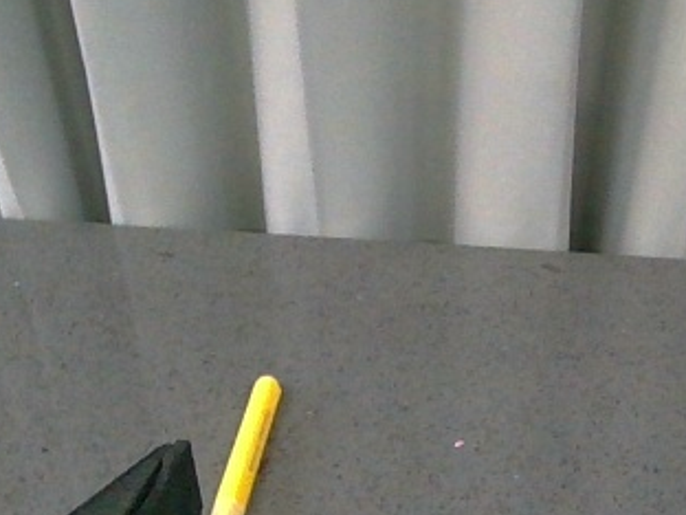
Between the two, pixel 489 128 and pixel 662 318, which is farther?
pixel 489 128

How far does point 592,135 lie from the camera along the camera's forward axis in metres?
0.646

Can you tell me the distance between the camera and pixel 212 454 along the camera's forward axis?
1.575ft

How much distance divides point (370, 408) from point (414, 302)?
12.1 centimetres

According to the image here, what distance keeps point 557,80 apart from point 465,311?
172mm

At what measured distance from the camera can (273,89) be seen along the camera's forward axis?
2.109 feet

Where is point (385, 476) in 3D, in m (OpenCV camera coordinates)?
(0.023, 0.114, 0.456)

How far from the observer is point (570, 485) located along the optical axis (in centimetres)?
44.3

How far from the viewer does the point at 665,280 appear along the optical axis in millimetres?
630

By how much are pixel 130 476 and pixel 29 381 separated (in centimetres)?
48.6

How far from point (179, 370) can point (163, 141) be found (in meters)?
0.212

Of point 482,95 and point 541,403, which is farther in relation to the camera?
point 482,95

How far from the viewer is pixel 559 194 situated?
640 mm

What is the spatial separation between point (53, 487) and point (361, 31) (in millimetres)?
350

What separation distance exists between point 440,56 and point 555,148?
107 millimetres

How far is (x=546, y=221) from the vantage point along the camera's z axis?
65.0 cm

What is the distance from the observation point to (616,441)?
0.471 m

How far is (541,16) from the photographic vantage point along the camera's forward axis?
1.891ft

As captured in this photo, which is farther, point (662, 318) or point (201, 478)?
point (662, 318)

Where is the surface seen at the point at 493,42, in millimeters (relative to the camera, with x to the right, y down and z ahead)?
(103, -146, 595)

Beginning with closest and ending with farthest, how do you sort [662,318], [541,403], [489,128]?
1. [541,403]
2. [662,318]
3. [489,128]

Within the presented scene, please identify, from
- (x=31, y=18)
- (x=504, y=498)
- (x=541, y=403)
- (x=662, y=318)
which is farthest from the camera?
(x=31, y=18)

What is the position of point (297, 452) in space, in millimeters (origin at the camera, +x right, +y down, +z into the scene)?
(-23, 105, 476)
